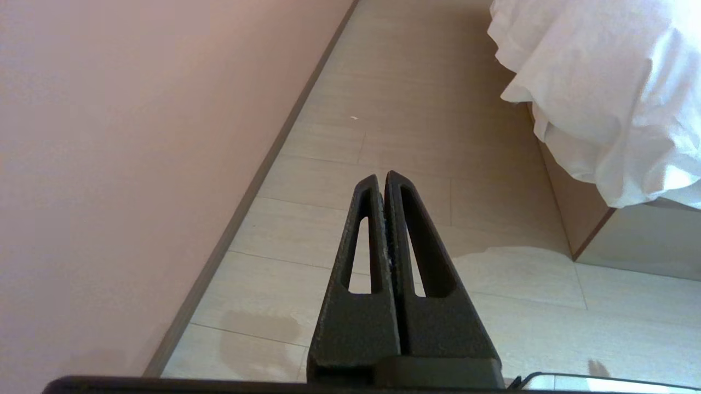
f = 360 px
What distance is the spot at column 387, row 153 from the camera at, in metres? Leave out the unit. Answer: 1.187
What distance is the spot at column 568, row 195 from the camera at, in metres? Leave out the unit. Answer: 0.988
What distance is the spot at column 86, row 269 from the camera at, in metres? Leave out the unit. Answer: 0.512
What distance is the spot at column 324, row 16 from the camera at, in metres? Leave out the unit. Answer: 1.439
What distance is the spot at column 603, row 302 from the camera at, in metres? Leave out the unit. Answer: 0.833
What distance is the spot at column 436, row 209 from the camera at, in metres? Leave out the unit. Answer: 1.021
From where this photo was taken, how far away is the spot at column 239, row 300, in metres? Leave out the unit. Answer: 0.843
Please determine how far apart the spot at column 436, row 209 and the spot at column 387, row 153 are. Answer in metres. Leave out the unit. Answer: 0.276
